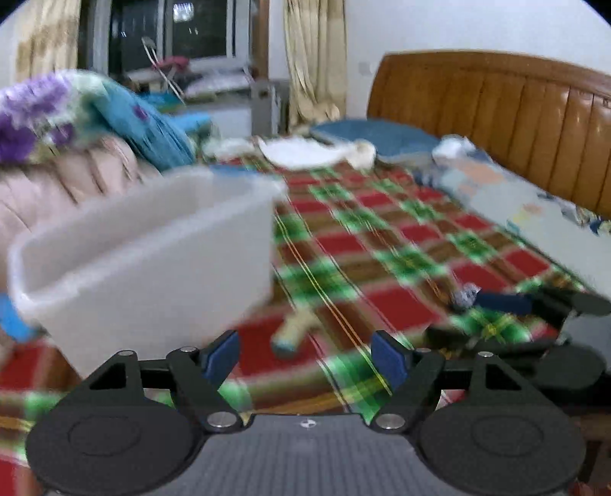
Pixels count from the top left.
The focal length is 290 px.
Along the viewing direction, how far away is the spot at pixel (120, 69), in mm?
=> Around 1596 mm
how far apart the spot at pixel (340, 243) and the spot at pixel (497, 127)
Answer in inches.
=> Around 33.6 in
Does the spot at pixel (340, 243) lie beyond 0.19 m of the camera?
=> Yes
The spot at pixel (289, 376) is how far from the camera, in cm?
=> Around 24.8 cm
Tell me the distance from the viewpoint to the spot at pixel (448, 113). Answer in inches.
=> Around 37.6 in
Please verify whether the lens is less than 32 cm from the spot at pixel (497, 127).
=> No
